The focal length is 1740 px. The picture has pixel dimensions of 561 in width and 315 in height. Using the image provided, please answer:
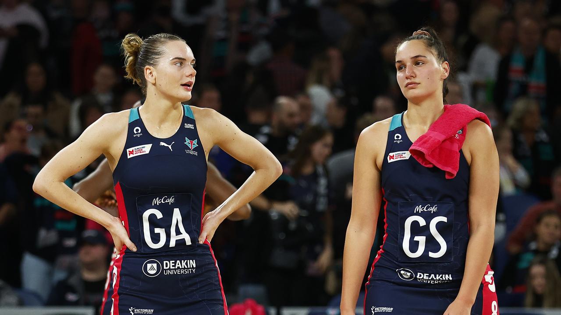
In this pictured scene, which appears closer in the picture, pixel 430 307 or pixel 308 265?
pixel 430 307

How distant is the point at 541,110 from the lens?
788 inches

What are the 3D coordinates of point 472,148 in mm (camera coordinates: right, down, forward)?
(865, -42, 7840)

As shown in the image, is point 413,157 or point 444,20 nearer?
point 413,157

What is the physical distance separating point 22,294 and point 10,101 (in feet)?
14.0

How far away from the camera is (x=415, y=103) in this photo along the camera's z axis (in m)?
8.17

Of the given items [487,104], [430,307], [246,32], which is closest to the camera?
[430,307]

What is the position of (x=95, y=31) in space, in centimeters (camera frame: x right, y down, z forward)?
(-225, -153, 2117)

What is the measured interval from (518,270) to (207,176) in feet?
21.1

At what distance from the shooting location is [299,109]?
17656 mm

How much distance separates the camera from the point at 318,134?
15273 mm

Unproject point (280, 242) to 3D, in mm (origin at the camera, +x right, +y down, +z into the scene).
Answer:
(2, 723, 14852)

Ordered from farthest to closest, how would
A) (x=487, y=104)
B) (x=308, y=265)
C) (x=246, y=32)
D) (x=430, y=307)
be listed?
(x=246, y=32) → (x=487, y=104) → (x=308, y=265) → (x=430, y=307)

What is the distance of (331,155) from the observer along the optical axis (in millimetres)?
17125

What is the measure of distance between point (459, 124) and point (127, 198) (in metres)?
1.57

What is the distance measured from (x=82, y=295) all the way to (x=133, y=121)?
634 cm

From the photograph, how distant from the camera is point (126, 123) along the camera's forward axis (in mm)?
8250

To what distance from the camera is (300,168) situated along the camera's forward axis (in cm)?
1525

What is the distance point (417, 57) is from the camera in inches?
317

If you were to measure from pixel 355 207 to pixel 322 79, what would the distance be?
11.2 m

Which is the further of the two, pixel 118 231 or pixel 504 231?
pixel 504 231

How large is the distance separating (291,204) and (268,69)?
165 inches

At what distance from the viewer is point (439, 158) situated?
7754 mm
